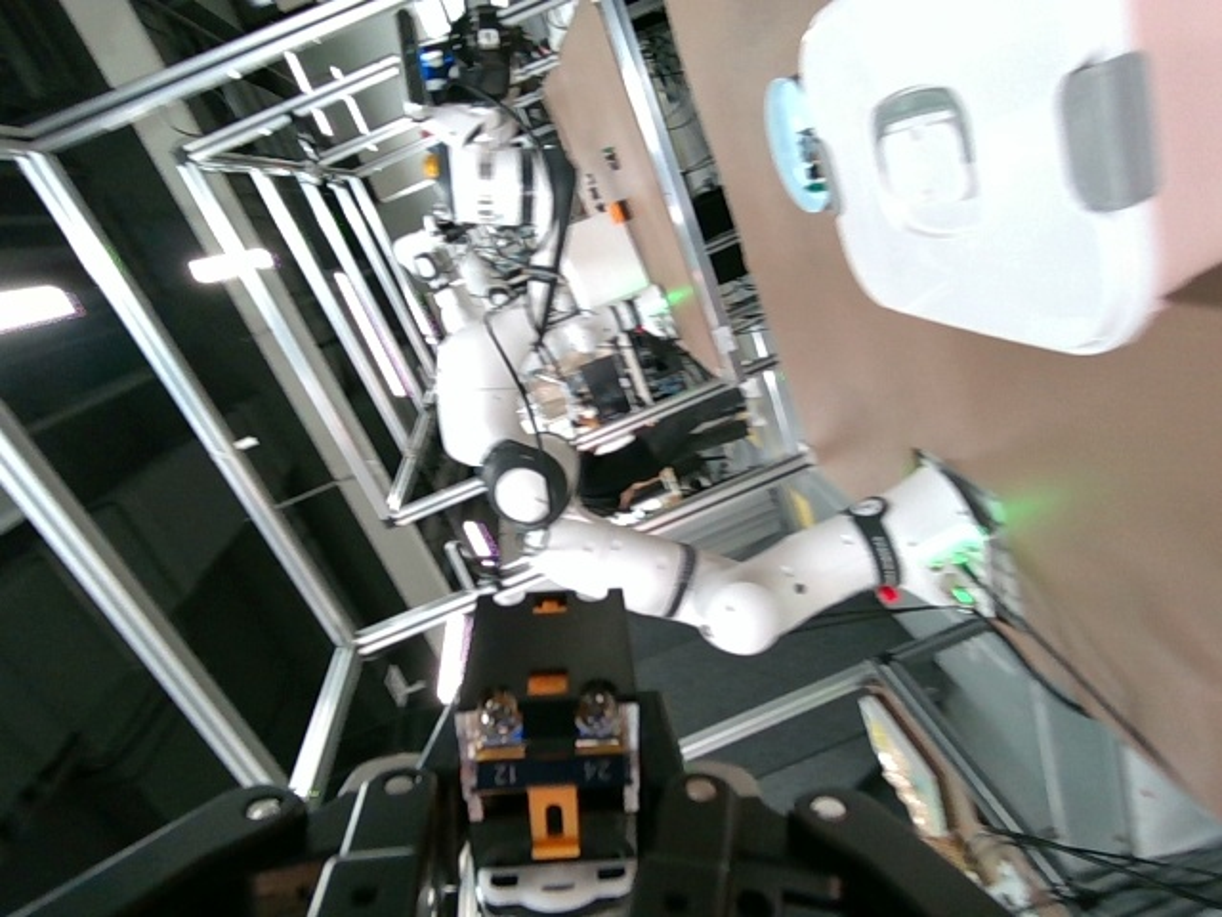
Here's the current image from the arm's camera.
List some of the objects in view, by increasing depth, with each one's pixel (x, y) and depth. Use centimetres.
white plastic container: [1020, 170]; 39.9 cm
metal frame: [25, 476]; 92.1 cm
metal frame: [890, 671]; 189.4 cm

